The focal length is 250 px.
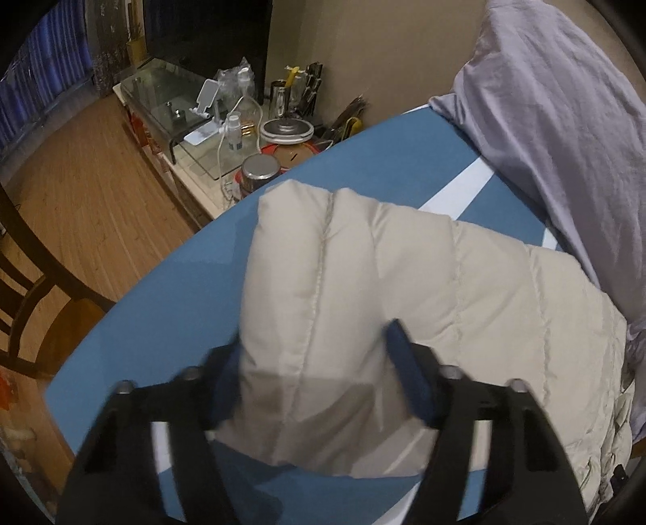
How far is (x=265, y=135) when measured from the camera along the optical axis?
55.0 cm

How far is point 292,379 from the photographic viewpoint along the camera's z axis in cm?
8.2

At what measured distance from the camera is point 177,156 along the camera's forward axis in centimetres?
63.2

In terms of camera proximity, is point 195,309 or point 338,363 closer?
point 338,363

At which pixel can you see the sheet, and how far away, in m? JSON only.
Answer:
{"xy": [170, 291], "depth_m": 0.123}

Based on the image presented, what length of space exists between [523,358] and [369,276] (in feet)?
0.42

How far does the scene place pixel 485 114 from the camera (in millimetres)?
220

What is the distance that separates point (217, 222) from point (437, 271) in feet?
0.44

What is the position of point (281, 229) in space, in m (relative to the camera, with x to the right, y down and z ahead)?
(-0.017, -0.015, 0.104)

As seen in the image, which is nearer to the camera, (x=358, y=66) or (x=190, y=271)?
(x=190, y=271)

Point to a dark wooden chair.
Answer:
(58,274)

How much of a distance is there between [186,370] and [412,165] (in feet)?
0.74

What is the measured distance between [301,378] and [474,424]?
0.198 ft

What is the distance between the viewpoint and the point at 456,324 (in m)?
0.12

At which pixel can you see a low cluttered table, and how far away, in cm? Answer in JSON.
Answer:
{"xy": [210, 156], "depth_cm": 60.3}

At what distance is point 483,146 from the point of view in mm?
238

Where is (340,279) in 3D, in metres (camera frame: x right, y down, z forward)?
(0.008, 0.006, 0.101)

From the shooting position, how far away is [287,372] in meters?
0.08

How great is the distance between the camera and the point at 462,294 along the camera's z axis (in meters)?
0.13

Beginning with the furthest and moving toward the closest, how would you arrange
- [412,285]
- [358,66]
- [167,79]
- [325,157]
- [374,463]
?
1. [167,79]
2. [358,66]
3. [325,157]
4. [412,285]
5. [374,463]
